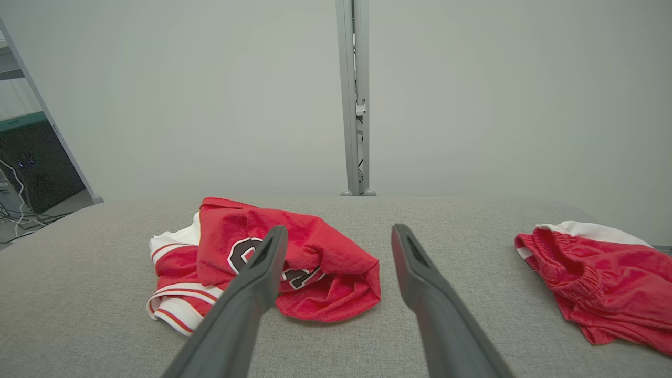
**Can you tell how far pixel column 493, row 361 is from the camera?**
5.4 cm.

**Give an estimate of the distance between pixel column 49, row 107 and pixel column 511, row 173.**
144.3 cm.

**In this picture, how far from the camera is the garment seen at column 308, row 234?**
26.3 cm.

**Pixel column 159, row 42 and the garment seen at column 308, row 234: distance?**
75.5 cm.

